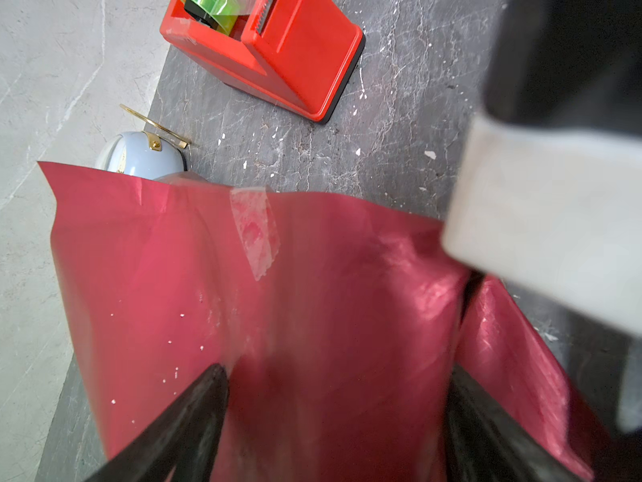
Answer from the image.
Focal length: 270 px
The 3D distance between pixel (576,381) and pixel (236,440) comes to 124 millimetres.
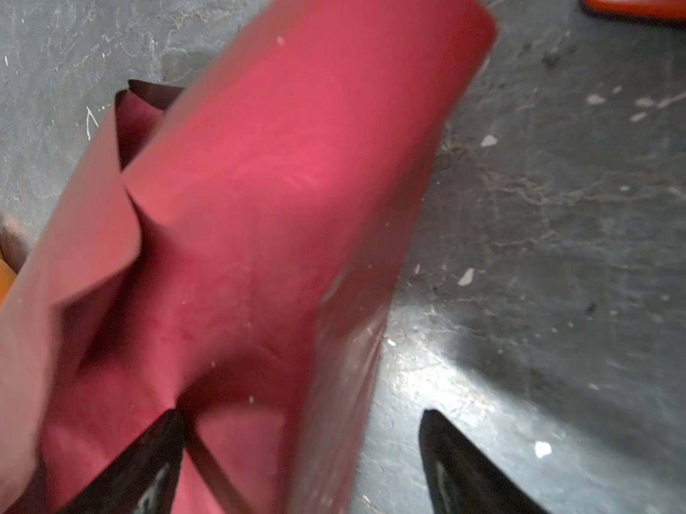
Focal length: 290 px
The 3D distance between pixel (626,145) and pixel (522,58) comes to 38 millimetres.
